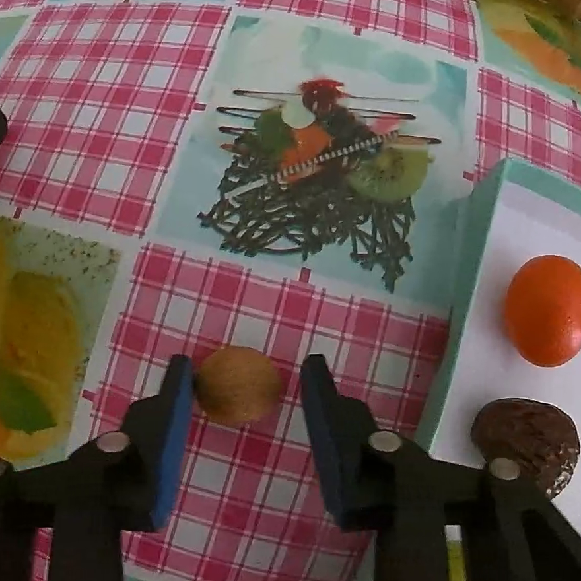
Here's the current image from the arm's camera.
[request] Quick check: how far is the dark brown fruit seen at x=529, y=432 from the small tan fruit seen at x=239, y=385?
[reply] around 9.8 cm
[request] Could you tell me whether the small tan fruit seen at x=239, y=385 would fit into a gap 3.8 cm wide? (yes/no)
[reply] yes
